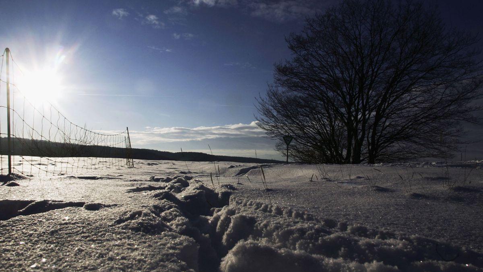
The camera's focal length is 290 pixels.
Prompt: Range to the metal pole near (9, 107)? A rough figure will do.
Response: ~8 ft.

